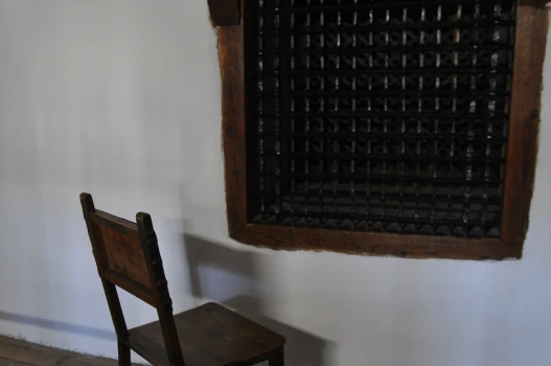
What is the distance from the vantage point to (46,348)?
9.28 ft

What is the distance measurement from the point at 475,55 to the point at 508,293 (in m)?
0.89

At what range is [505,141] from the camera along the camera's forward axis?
206cm

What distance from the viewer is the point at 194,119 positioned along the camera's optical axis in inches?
93.9

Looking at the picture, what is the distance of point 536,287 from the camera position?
2082 millimetres

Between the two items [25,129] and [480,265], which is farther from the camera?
[25,129]

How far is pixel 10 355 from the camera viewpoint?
2.76 m

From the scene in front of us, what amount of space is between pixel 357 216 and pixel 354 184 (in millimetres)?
252

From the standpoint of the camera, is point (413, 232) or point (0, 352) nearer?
point (413, 232)

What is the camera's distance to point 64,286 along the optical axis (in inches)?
110

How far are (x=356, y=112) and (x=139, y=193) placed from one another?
1.00 metres

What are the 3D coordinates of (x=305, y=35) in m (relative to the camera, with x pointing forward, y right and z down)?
(2.33, 0.12, -0.58)

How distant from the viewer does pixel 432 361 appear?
224cm

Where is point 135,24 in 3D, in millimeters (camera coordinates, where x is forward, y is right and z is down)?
(2422, -573, -645)

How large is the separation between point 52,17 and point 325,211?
1.45m

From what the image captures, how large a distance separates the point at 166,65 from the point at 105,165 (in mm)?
544

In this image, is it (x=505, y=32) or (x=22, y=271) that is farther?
(x=22, y=271)

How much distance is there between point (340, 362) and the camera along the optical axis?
7.73 feet

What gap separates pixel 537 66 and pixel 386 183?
0.67m

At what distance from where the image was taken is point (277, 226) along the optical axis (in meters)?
2.33

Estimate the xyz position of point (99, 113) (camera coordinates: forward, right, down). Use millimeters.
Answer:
(2557, -765, -302)
